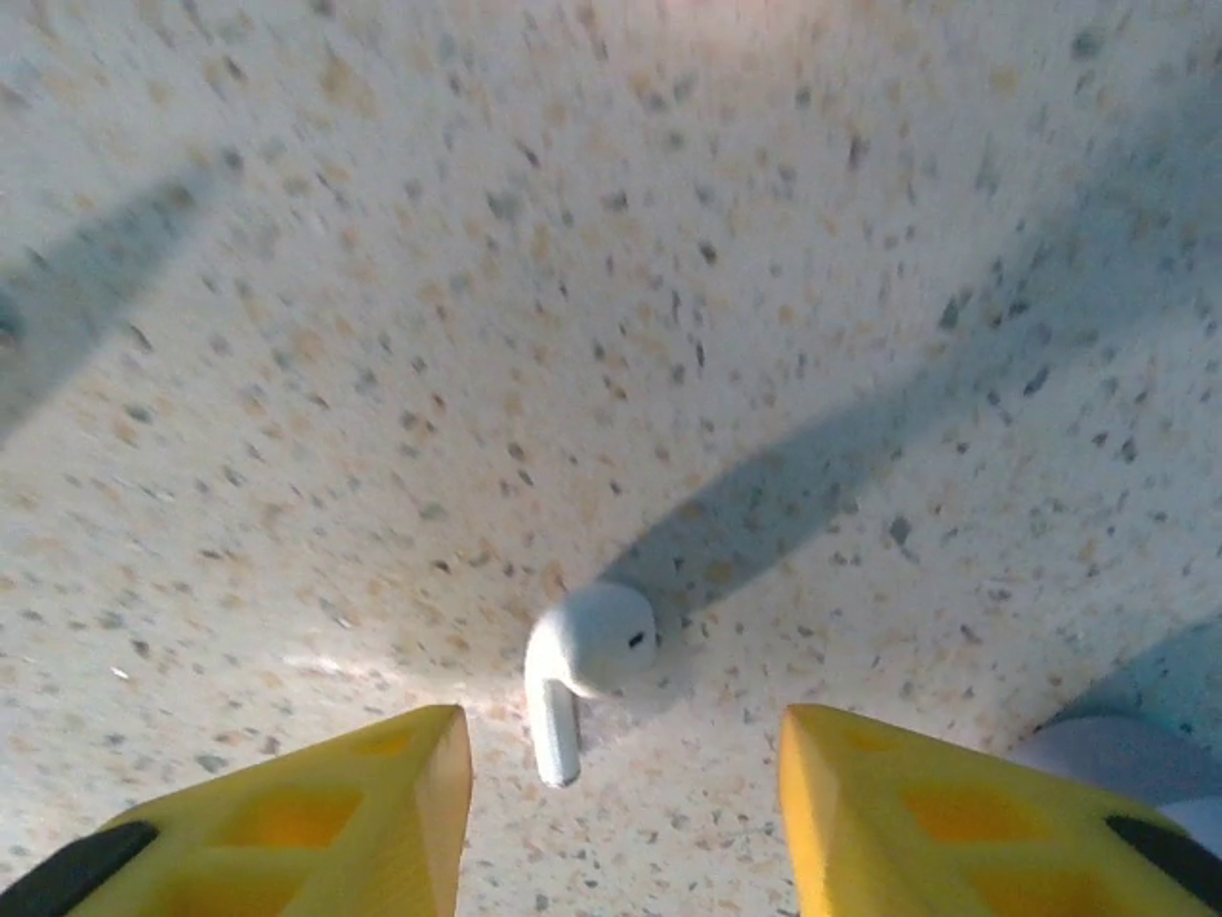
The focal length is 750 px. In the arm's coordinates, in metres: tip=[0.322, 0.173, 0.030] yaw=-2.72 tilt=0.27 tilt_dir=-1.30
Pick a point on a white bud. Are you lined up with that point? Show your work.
White bud: at (585, 661)
Going straight down, the gripper lands at: (620, 697)
Gap right in the image ≈ -0.005 m
Gap up in the image ≈ 0.008 m
Image right, in the arm's axes = (cos(yaw), sin(yaw)) = (cos(-2.72), sin(-2.72)) = (-0.912, -0.409)
Image up, in the arm's axes = (-sin(yaw), cos(yaw)) = (0.409, -0.912)
Move = gap right × image right + gap up × image up = -0.005 × (-0.912, -0.409) + 0.008 × (0.409, -0.912) = (0.008, -0.005) m
Target = tip + move = (0.322, 0.173) + (0.008, -0.005) = (0.330, 0.168) m
Distance to move = √(0.008² + (-0.005)²) = 0.009 m
Lined up (within 0.02 m)? 0.009 < 0.02, so yes
